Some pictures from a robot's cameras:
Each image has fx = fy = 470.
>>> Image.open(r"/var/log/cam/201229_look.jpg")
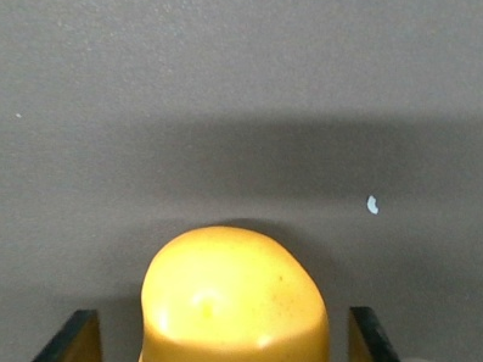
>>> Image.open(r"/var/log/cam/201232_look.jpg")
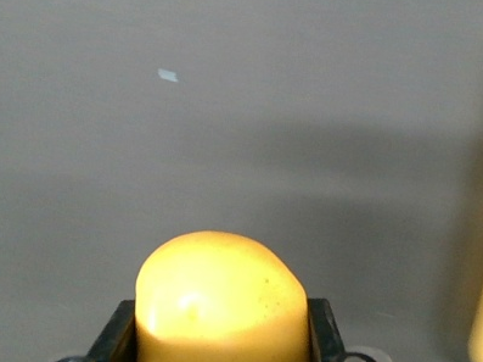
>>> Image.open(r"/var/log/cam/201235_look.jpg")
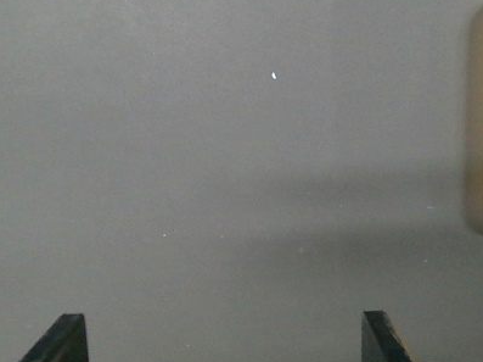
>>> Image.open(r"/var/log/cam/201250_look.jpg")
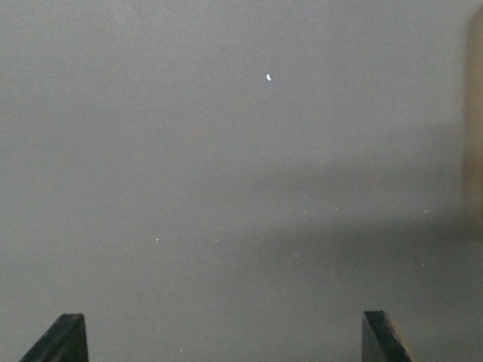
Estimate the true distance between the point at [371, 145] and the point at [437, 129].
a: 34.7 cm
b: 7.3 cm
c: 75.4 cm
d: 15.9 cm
b

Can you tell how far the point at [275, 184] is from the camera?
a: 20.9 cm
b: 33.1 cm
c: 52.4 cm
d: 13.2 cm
c

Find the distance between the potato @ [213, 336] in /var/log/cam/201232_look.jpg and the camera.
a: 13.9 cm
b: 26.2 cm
a

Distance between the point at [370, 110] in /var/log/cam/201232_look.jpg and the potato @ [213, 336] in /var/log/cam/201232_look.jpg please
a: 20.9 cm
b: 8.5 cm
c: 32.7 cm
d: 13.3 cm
a

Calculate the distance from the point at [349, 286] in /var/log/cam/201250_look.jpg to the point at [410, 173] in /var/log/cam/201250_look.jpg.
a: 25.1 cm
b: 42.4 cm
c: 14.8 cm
c

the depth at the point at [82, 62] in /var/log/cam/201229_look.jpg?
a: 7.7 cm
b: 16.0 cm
b

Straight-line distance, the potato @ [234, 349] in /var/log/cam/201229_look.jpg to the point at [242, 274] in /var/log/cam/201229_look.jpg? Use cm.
2.0 cm

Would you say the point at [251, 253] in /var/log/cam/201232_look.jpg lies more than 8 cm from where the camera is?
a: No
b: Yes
b

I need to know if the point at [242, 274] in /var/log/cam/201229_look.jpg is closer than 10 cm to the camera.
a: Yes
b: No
b

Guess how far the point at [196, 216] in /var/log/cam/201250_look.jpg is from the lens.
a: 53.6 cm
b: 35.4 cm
a

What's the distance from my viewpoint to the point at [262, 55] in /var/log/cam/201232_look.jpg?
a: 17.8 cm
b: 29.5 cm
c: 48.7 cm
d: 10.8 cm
b

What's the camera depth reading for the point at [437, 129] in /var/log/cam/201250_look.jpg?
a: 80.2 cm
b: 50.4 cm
b

